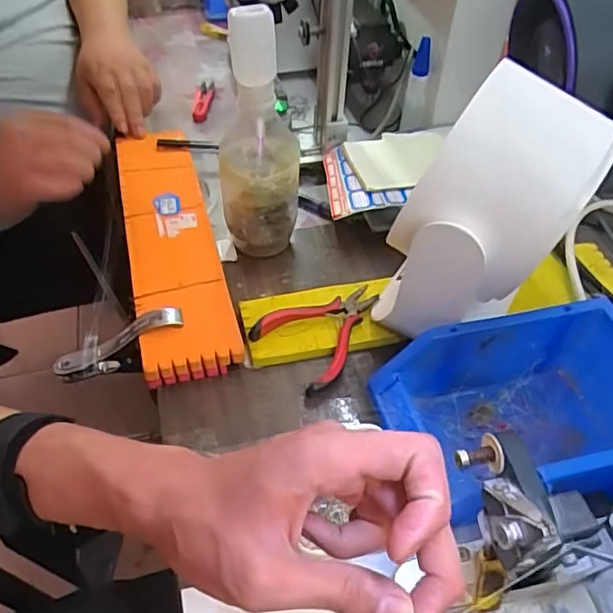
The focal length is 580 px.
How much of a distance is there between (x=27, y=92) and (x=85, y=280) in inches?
10.48

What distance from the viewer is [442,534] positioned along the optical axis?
219mm

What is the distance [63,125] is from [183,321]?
213mm

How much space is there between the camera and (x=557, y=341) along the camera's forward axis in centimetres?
44.1

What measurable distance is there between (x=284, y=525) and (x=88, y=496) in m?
0.101

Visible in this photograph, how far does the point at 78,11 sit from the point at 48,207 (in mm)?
284

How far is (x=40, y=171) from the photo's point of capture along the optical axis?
49.9cm

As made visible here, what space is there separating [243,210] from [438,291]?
0.214 metres

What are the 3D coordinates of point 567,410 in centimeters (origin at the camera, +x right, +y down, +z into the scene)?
(19.9, 8.0, 44.6)

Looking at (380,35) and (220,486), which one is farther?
(380,35)

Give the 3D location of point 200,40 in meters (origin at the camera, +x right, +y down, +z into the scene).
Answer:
(-0.200, -0.501, 1.095)

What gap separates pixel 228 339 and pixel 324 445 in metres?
0.267

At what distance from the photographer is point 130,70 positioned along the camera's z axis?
0.722 metres

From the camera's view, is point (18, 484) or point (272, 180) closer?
point (18, 484)

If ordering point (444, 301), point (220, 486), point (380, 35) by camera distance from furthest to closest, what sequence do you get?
point (380, 35) > point (444, 301) > point (220, 486)

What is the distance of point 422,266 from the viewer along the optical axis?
0.420 meters

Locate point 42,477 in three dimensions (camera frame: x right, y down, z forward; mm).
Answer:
(-125, 81, 265)

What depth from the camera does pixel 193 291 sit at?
1.712 feet

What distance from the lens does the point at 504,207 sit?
1.183ft

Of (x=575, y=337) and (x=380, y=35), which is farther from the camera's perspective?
(x=380, y=35)

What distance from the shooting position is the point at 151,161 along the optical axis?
68.0 cm

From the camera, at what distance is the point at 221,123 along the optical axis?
2.657 ft

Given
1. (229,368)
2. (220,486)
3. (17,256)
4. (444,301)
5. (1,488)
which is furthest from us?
(17,256)
